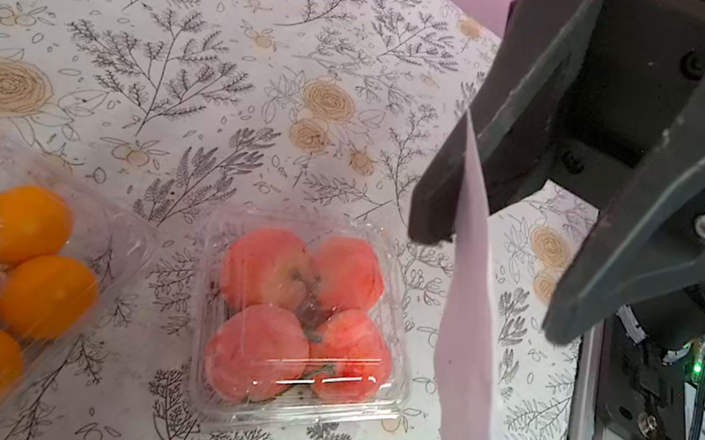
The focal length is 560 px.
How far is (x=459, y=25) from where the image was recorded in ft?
1.839

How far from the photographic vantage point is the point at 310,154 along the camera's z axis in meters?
0.399

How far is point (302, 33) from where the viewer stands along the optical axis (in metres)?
0.470

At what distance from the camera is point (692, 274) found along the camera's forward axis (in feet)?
0.424

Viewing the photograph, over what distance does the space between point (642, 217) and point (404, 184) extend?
1.008ft

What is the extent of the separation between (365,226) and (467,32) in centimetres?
27.6

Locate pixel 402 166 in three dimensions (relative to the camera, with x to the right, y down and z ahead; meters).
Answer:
(0.038, -0.037, 0.422)

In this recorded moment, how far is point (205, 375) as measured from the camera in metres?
0.300

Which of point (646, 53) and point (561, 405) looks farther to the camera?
point (561, 405)

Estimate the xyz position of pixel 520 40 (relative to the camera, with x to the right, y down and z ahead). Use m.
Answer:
(0.041, -0.042, 0.131)

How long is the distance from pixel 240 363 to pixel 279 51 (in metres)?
0.253

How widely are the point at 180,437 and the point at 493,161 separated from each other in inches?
8.08

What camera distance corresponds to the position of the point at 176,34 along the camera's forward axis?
1.374ft

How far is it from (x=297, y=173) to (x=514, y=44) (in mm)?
266

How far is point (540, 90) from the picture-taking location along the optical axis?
135mm

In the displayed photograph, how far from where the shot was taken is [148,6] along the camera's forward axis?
1.398 ft

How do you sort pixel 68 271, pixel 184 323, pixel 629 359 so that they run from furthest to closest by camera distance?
1. pixel 629 359
2. pixel 184 323
3. pixel 68 271

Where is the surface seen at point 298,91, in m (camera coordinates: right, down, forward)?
(-0.036, -0.089, 0.430)

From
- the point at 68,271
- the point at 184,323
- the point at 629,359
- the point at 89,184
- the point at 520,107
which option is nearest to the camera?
the point at 520,107

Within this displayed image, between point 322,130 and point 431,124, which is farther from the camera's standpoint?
point 431,124

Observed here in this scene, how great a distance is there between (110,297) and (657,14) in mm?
270

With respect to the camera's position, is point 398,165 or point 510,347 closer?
point 510,347

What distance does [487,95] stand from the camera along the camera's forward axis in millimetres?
129
